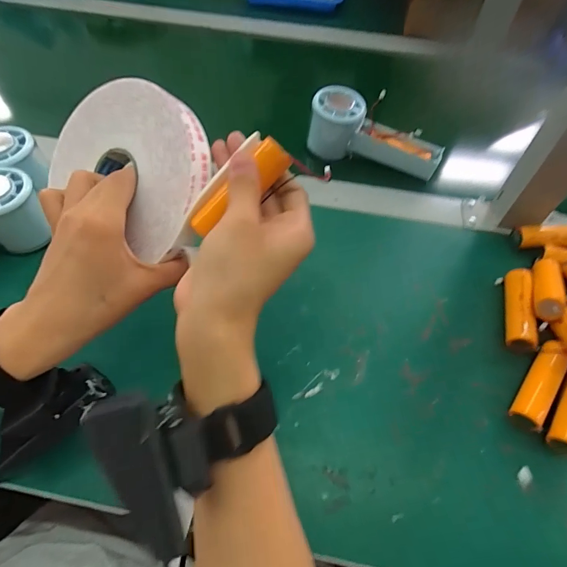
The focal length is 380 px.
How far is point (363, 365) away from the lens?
31.1 cm

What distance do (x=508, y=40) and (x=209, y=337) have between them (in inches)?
25.33

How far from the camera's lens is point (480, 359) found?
0.31 meters

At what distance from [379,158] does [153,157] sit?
26.9cm

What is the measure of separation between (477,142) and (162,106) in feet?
2.08

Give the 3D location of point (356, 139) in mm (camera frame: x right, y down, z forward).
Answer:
(80, -158, 414)

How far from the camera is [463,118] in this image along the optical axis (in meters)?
0.67

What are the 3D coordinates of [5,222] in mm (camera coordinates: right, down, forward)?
(-239, -53, 332)

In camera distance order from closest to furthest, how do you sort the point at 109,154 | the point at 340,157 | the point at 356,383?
the point at 109,154 < the point at 356,383 < the point at 340,157

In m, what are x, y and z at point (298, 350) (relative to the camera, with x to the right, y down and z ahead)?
(0.012, 0.056, 0.317)

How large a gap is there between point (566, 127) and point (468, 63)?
1.266 feet

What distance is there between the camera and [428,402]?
0.967ft

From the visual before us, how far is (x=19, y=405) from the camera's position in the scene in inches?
9.21

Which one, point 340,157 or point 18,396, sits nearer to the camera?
point 18,396

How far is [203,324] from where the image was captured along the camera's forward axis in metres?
0.20

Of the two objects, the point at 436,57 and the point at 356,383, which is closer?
the point at 356,383

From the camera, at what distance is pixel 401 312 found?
337 mm

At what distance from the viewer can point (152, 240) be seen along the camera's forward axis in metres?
0.25

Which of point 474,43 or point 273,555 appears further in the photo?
point 474,43

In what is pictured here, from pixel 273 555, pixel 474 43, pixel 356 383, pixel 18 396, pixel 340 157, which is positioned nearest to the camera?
pixel 273 555

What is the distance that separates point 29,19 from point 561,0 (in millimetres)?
858

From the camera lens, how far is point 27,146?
367 millimetres

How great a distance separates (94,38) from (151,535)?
838 mm
